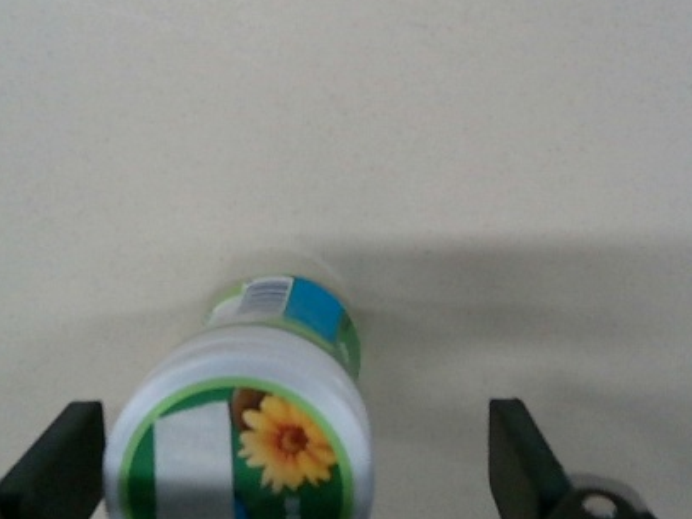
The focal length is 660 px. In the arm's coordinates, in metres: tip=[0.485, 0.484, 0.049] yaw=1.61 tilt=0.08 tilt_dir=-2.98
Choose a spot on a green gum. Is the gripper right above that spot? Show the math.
Green gum: pixel (245, 456)
Going straight down, the gripper lands at: (300, 404)
Gap right in the picture ≈ -0.009 m
Gap up in the picture ≈ -0.001 m
Picture right, in the arm's axes = (cos(yaw), sin(yaw)) = (cos(1.61), sin(1.61)) = (-0.039, 0.999)
Picture up, in the arm's axes = (-sin(yaw), cos(yaw)) = (-0.999, -0.039)
Move = gap right × picture right + gap up × picture up = -0.009 × (-0.039, 0.999) + (-0.001) × (-0.999, -0.039) = (0.001, -0.009) m
Goal = tip + move = (0.485, 0.484) + (0.001, -0.009) = (0.486, 0.475) m
Length of the move = √(0.001² + (-0.009)²) = 0.009 m
Lined up (within 0.02 m)? 0.009 < 0.02, so yes
